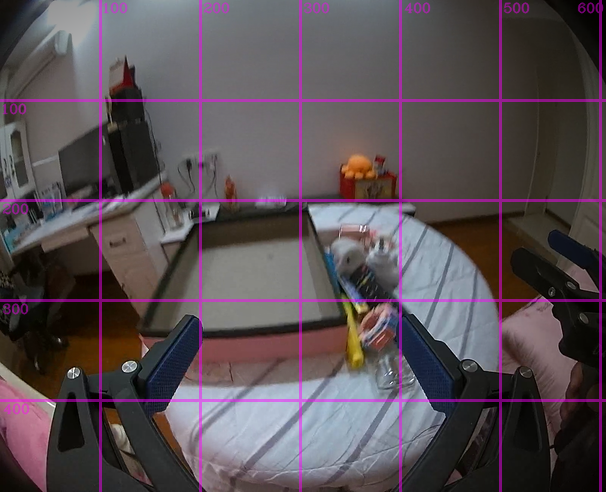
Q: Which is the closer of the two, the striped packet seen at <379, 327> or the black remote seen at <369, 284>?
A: the striped packet
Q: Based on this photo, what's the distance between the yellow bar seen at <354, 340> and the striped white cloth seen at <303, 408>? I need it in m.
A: Roughly 0.092m in a straight line.
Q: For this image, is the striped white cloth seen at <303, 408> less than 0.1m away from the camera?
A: No
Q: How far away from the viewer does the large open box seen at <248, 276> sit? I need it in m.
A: I'd estimate 0.366m.
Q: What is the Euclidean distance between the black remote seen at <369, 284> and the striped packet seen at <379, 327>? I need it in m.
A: I'd say 0.085m.
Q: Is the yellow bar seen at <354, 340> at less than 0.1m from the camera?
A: No
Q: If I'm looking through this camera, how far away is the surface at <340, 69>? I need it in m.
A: It's 1.073m away.
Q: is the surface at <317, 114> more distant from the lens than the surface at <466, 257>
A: Yes
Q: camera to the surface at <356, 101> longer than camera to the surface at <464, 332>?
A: Yes
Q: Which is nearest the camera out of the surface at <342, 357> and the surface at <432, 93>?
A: The surface at <342, 357>, it seems.
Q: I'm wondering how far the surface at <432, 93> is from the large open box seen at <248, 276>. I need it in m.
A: Approximately 1.758m.
